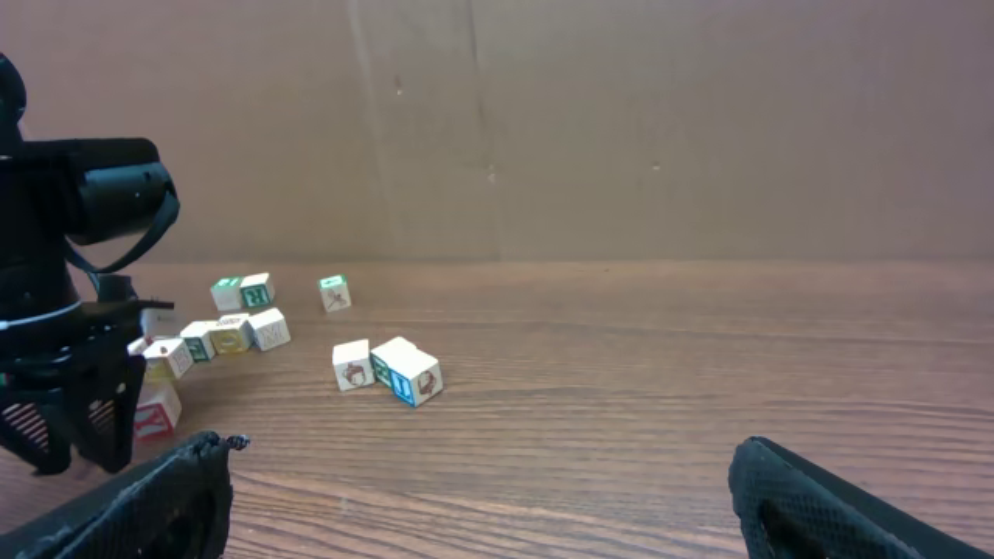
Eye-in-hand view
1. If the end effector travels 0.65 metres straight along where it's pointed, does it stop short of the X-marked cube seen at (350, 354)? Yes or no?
No
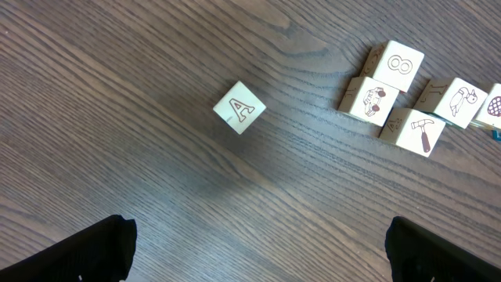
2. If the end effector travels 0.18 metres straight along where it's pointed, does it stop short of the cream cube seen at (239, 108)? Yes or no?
No
